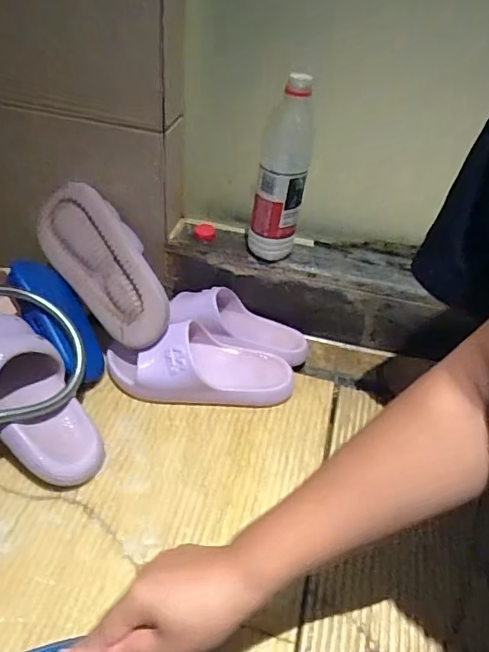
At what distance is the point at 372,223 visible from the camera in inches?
28.72

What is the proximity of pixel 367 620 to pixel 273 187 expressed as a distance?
0.493 metres

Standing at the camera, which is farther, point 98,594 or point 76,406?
point 76,406

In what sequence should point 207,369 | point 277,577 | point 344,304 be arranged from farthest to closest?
1. point 344,304
2. point 207,369
3. point 277,577

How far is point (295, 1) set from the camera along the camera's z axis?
0.654 metres

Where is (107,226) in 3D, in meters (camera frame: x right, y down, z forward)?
(-0.181, -0.126, 0.653)

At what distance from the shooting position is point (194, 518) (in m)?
0.518

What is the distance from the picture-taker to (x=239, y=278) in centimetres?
74.9

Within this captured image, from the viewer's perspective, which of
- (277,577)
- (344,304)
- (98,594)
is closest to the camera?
(277,577)

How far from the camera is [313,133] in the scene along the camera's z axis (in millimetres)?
659

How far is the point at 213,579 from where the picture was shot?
0.334 metres

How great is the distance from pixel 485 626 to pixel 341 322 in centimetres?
40.9

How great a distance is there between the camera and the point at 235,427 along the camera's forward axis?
0.619 meters

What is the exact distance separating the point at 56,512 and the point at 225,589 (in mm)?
255

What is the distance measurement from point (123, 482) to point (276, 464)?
0.591ft

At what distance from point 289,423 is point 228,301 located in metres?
0.218

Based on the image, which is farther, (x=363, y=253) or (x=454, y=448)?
(x=363, y=253)

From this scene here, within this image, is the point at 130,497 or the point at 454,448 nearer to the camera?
the point at 454,448

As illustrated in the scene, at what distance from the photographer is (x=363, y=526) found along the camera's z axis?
1.086 ft

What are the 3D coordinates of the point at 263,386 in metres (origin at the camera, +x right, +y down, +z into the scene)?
(0.022, 0.081, 0.637)

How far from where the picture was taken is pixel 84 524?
0.497 metres

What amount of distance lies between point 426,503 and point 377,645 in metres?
0.210

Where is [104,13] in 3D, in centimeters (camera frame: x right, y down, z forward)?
(-14.1, -30.5, 51.3)
